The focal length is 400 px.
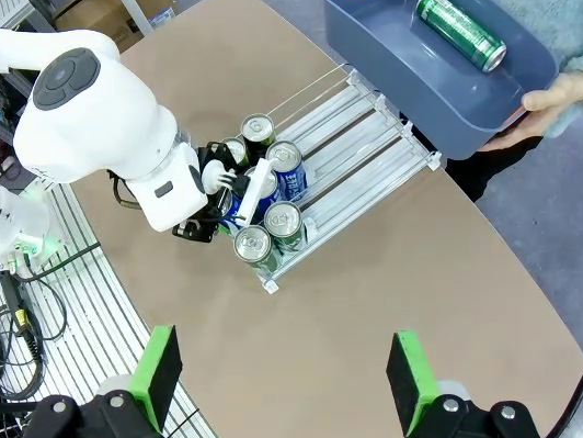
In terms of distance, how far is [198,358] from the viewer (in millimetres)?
635

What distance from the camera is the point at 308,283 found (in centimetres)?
65.3

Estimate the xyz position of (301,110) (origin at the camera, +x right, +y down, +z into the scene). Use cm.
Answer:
(2.1, -21.0, 74.8)

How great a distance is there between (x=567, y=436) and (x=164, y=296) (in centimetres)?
171.7

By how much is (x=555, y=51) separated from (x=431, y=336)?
1.608 ft

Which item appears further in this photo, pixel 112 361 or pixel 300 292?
pixel 112 361

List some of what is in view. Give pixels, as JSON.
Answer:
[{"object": "dark-blue bin", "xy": [410, 77]}]

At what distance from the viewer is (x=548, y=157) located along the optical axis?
5.215 feet

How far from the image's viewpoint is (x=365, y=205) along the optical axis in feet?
2.210

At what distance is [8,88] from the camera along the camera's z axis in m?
1.758

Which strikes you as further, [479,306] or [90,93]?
[479,306]

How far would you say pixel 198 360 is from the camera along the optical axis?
2.080 feet

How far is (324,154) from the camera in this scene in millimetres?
710

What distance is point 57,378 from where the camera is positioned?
0.778 m

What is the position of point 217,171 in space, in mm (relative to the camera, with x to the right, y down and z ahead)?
(-82, -52, 432)

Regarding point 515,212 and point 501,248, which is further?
point 515,212

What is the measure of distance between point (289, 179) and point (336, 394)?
1.153ft

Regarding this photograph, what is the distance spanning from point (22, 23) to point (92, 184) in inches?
64.37
